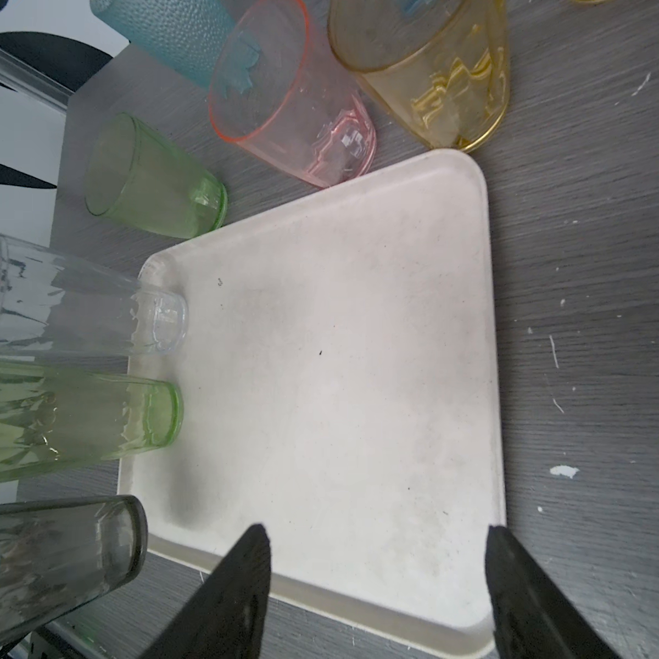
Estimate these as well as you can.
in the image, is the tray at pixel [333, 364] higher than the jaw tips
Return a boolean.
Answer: true
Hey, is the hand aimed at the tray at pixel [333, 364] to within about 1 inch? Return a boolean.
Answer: false
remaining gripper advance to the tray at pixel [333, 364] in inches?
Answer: 6.5 inches
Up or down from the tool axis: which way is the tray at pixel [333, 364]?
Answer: down
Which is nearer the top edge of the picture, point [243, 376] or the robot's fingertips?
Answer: point [243, 376]
